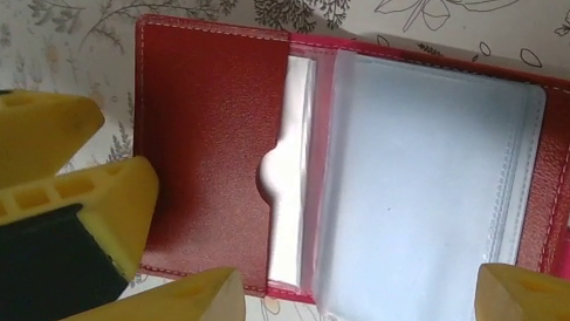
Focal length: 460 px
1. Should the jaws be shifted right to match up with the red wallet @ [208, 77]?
No
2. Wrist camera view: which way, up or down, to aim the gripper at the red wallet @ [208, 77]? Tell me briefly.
Should be up.
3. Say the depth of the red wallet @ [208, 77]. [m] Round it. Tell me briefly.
The camera is 0.17 meters from the red wallet @ [208, 77].
